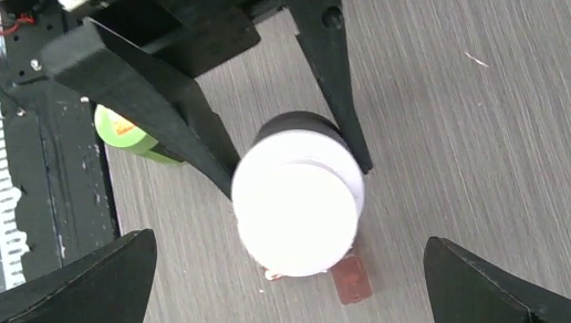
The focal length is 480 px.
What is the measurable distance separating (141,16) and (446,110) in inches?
13.08

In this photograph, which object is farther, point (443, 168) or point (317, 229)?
point (443, 168)

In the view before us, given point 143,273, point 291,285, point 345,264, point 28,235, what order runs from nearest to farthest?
point 143,273, point 345,264, point 291,285, point 28,235

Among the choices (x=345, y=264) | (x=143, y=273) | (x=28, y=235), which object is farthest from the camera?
(x=28, y=235)

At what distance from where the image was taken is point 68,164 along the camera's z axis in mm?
499

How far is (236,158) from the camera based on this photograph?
23.0 centimetres

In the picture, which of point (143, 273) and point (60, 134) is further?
point (60, 134)

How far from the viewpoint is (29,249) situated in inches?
19.31

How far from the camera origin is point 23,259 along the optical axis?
490mm

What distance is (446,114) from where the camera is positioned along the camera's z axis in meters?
0.442

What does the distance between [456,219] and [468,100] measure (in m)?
0.111

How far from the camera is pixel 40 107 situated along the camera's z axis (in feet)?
1.681

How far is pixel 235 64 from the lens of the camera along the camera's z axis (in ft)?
1.592

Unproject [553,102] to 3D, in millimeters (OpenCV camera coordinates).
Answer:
(242, -53, 427)

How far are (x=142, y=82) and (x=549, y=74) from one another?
393mm

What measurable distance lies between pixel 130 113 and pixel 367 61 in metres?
0.323

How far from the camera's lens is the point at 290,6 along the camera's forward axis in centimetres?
16.6

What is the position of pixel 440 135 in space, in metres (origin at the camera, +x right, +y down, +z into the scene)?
(0.143, -0.024, 0.440)

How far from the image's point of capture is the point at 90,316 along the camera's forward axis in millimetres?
103

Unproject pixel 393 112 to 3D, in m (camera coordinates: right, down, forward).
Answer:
(0.101, -0.046, 0.451)

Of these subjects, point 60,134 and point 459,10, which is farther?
point 60,134

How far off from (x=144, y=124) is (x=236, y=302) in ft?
0.990

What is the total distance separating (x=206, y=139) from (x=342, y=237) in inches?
3.04
